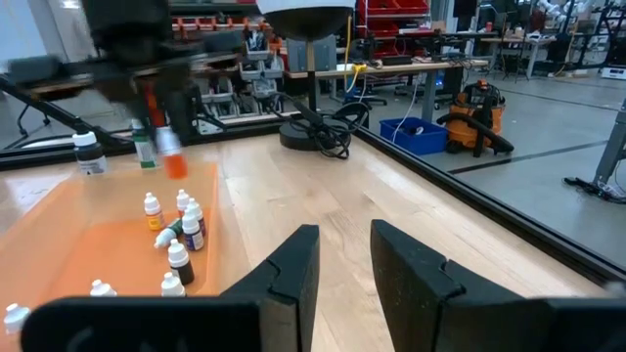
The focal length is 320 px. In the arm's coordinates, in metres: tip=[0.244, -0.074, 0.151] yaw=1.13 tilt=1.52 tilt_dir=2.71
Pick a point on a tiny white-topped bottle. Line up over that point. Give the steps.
Tiny white-topped bottle: at (18, 312)
Spot straight below the gripper: below the image
Gap right in the image ≈ -0.237 m
Gap up in the image ≈ 0.080 m
Image right, in the arm's axes = (cos(yaw), sin(yaw)) = (cos(1.13), sin(1.13)) = (0.427, 0.904)
Image up, in the arm's axes = (-sin(yaw), cos(yaw)) = (-0.904, 0.427)
Move = gap right × image right + gap up × image up = -0.237 × (0.427, 0.904) + 0.080 × (-0.904, 0.427) = (-0.174, -0.180) m
New position = tip + move = (0.244, -0.074) + (-0.174, -0.180) = (0.070, -0.254) m
Distance to move = √((-0.174)² + (-0.180)²) = 0.250 m
Lined up before the move (within 0.02 m)? 0.250 ≥ 0.02, so no
